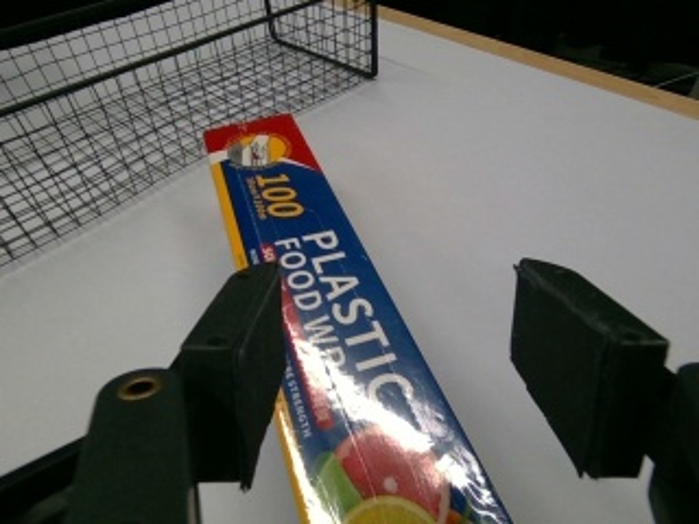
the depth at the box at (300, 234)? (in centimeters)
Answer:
About 20.1 centimeters
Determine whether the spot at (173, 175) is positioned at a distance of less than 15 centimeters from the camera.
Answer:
No
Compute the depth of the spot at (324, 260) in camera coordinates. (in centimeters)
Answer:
About 19.0 centimeters
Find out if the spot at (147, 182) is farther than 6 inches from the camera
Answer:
Yes
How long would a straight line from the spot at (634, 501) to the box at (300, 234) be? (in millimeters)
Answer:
About 166 millimeters
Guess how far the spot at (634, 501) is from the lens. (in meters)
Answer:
About 0.176 meters
